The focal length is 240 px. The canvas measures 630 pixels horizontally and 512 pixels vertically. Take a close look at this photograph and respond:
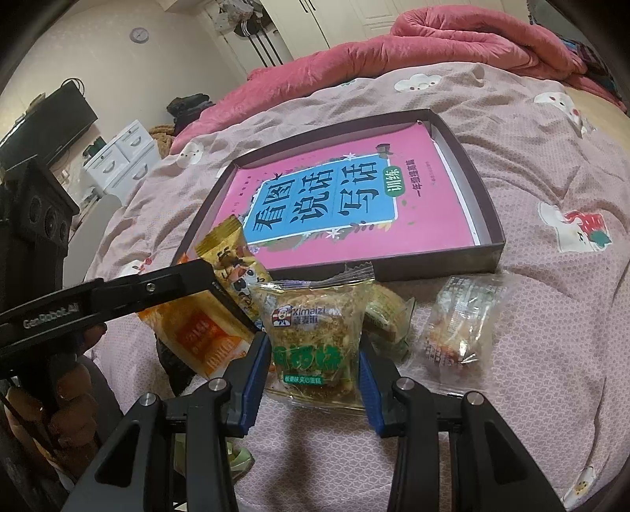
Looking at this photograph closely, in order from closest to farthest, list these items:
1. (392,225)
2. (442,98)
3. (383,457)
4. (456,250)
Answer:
(383,457), (456,250), (392,225), (442,98)

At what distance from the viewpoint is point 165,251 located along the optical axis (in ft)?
1.066

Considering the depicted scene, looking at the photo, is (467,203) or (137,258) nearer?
(467,203)

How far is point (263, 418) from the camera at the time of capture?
5.50 inches

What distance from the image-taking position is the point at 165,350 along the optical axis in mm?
174

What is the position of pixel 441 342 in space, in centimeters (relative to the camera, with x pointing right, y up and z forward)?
(6.1, -3.1, 9.9)

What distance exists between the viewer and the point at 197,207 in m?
0.347

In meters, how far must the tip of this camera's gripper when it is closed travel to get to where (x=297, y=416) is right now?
0.053

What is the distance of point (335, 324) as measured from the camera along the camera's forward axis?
0.317 feet

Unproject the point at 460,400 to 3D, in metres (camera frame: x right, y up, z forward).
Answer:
(0.053, -0.045, 0.067)

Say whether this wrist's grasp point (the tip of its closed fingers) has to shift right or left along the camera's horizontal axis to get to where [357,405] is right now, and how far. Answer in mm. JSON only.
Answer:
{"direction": "right", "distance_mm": 21}

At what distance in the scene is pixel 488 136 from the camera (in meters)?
0.178

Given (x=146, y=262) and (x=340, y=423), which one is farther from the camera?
(x=146, y=262)

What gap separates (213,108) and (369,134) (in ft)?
2.463

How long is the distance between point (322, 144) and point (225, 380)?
0.314 m

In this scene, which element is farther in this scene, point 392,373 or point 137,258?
point 137,258

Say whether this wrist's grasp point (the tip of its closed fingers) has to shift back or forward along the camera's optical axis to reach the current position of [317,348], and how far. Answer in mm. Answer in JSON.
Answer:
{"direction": "back", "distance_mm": 32}

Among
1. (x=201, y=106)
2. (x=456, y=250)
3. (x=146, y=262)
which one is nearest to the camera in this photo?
(x=456, y=250)

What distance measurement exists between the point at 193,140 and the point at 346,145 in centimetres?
47.6

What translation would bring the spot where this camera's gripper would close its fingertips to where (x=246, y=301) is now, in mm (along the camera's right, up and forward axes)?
(-43, 20, 21)

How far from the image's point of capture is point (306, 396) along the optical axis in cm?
10.5

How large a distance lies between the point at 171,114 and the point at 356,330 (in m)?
2.518

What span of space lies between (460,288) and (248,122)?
0.575 meters

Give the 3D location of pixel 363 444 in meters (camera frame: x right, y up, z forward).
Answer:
(0.028, -0.094, 0.109)

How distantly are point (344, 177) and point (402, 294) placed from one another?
15.0 centimetres

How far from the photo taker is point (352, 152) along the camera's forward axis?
268mm

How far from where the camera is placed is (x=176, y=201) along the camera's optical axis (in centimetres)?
39.1
